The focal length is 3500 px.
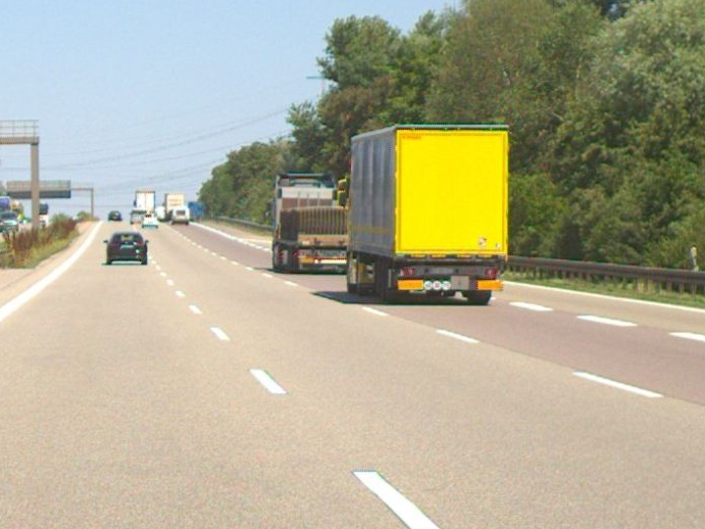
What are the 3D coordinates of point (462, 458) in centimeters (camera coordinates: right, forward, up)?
(78, 2463, -135)

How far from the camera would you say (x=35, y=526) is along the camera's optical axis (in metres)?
18.5

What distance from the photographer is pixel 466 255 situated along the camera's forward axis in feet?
257

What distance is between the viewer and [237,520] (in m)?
19.0

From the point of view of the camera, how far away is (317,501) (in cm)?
2037

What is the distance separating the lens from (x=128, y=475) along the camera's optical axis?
2250 centimetres

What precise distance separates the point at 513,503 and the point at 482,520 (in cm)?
126

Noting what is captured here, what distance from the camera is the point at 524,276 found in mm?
78150

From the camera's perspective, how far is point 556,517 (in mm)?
19534

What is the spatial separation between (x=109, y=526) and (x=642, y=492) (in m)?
4.18

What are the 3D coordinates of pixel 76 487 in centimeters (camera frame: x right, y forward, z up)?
(-169, 2132, -135)

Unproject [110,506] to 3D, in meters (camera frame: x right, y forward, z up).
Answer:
(-1.37, 19.75, -1.35)

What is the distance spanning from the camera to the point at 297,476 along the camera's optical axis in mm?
22525

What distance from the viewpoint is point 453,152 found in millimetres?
78143
